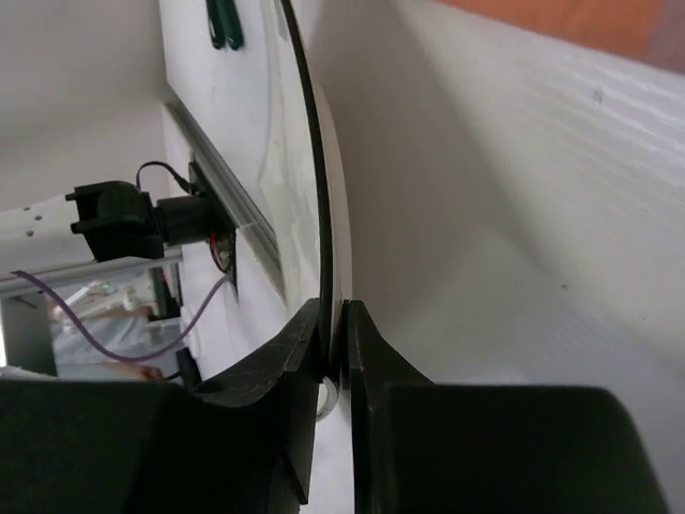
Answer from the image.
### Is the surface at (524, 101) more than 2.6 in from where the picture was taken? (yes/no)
Yes

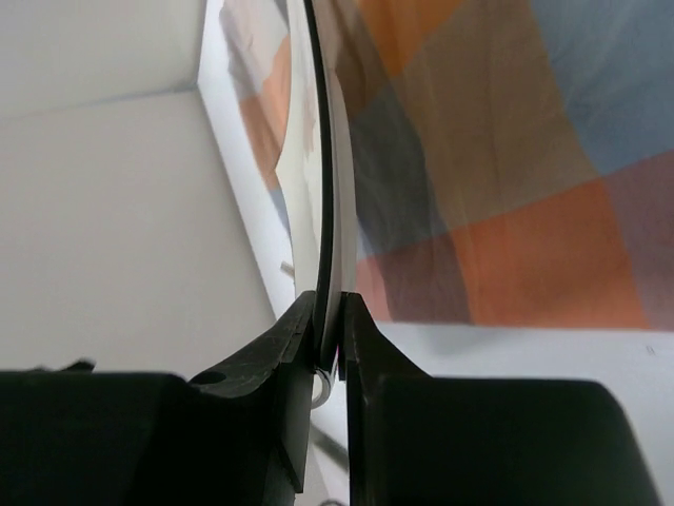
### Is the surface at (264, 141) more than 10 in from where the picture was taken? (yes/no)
Yes

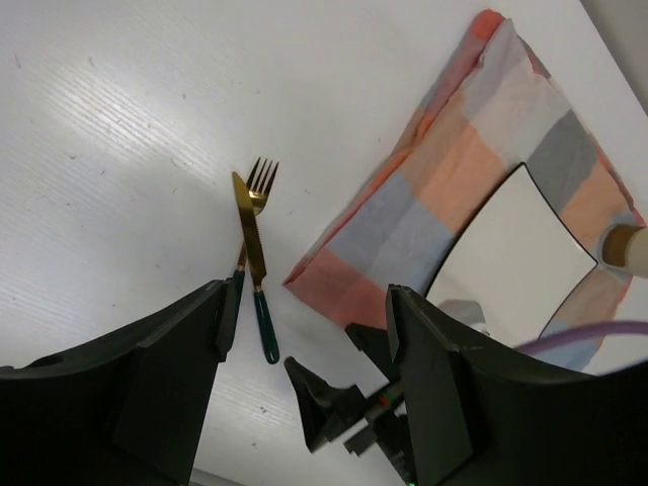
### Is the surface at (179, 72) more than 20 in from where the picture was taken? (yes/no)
No

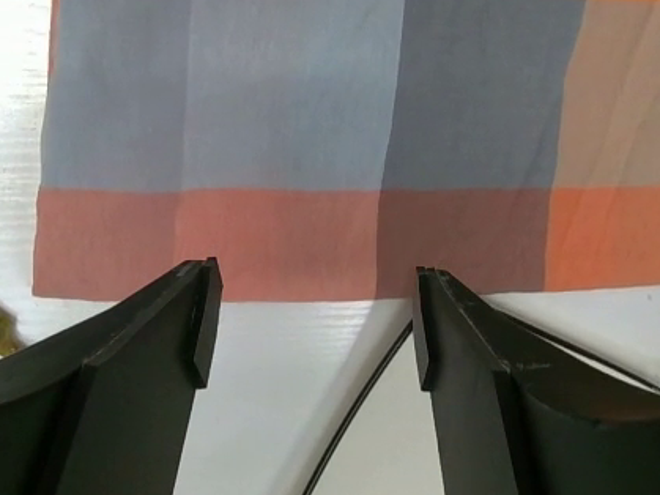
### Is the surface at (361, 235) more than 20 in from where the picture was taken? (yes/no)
No

